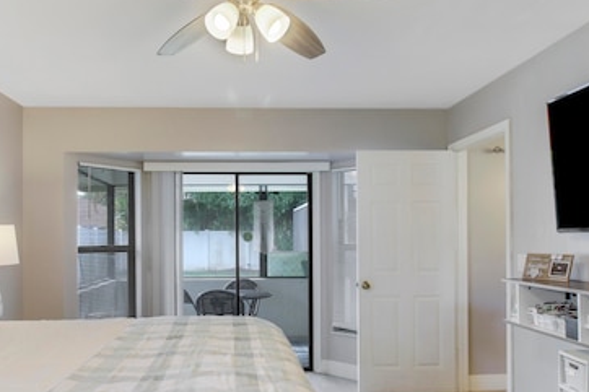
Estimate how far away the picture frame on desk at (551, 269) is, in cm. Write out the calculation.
Opposite edges: (523, 265), (573, 268)
Physical span ≈ 27.0 cm
Apparent span = sqrt((573 - 523)^2 + (268 - 265)^2) = 50 px
Focal length ≈ 430 px
Depth = focal length * physical span / apparent span = 430 * 27.0 / 50 = 232.2 cm
